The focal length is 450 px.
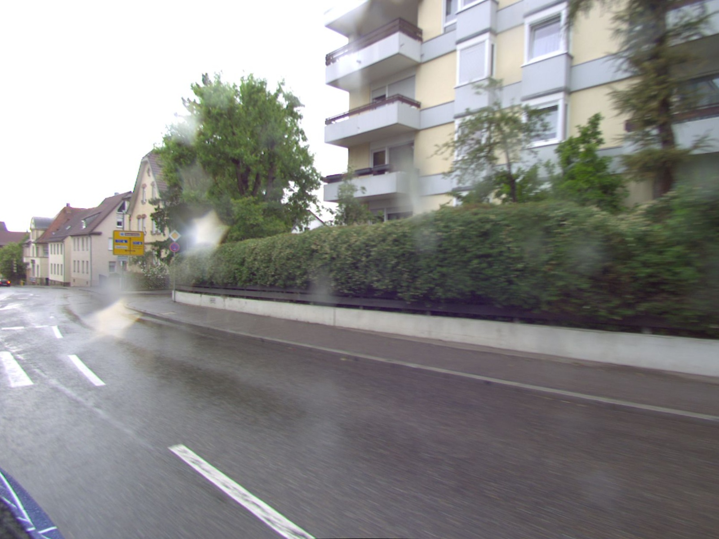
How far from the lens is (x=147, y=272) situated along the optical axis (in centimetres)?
4482

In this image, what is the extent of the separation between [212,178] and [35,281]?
78.5 m

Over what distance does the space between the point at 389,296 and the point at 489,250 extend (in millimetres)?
2776

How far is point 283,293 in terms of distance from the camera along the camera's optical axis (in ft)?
43.2

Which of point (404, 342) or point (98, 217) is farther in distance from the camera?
point (98, 217)

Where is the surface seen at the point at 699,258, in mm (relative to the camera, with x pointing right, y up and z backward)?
(4193, 126, -5463)

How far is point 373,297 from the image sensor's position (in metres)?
10.4

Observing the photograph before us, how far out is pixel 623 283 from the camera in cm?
633

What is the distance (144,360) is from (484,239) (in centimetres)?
3875

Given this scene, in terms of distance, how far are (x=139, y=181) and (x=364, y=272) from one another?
43058 millimetres

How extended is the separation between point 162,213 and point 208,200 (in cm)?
1738

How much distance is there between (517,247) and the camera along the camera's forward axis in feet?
23.6

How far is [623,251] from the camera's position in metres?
6.51

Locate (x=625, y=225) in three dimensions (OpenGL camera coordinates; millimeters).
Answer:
(3853, 622, -6421)

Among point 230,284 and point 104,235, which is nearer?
point 230,284

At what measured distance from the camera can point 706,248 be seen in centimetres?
568

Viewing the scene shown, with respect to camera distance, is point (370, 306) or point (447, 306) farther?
point (370, 306)

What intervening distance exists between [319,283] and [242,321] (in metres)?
3.92

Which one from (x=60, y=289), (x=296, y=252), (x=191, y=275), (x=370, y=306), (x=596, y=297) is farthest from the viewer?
(x=60, y=289)

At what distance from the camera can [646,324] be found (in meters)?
6.30

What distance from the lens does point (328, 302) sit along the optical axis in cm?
1159

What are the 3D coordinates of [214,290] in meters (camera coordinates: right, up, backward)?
(-5.52, -0.79, -17.16)

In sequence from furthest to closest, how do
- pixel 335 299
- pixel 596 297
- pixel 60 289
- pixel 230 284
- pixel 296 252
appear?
pixel 60 289 > pixel 230 284 > pixel 296 252 > pixel 335 299 > pixel 596 297
